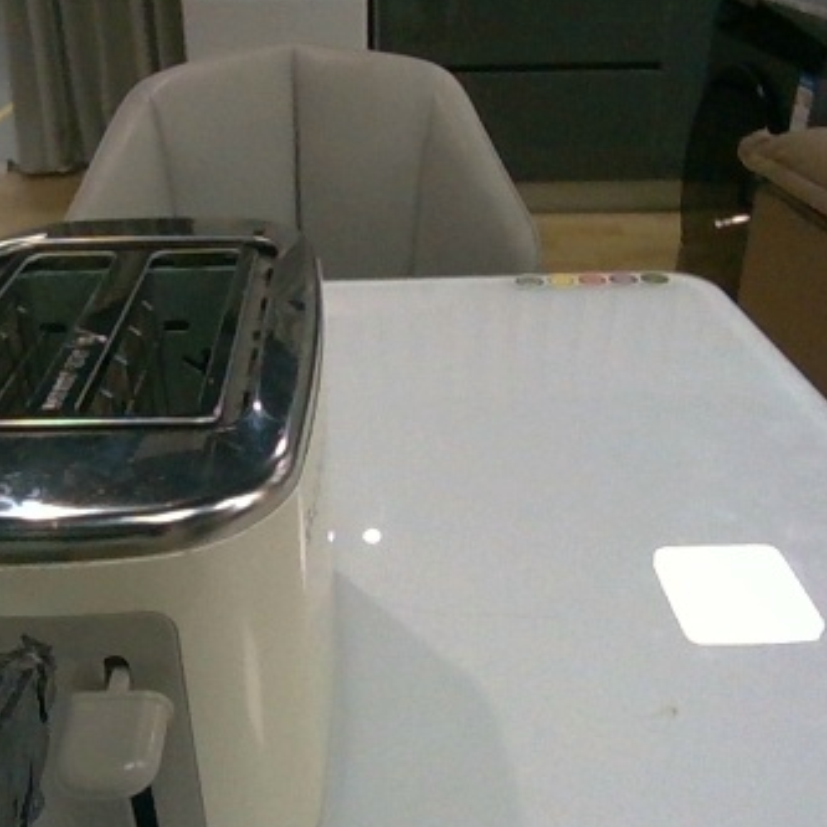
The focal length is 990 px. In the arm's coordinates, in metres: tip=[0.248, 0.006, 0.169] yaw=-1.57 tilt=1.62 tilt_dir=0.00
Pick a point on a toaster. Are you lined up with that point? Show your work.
Toaster: pixel (73, 545)
Going straight down, the gripper lands: below the image
Offset right in the image ≈ -0.075 m
Offset up in the image ≈ 0.127 m
Image right, in the arm's axes = (cos(yaw), sin(yaw)) = (cos(-1.57), sin(-1.57)) = (0.001, -1.000)
Image up, in the arm's axes = (-sin(yaw), cos(yaw)) = (1.000, 0.001)
Move = offset right × image right + offset up × image up = -0.075 × (0.001, -1.000) + 0.127 × (1.000, 0.001) = (0.127, 0.075) m
Target = tip + move = (0.248, 0.006) + (0.127, 0.075) = (0.375, 0.081) m
Length of the move = √(0.127² + 0.075²) = 0.147 m
Lined up (within 0.02 m)? 0.147 ≥ 0.02, so no
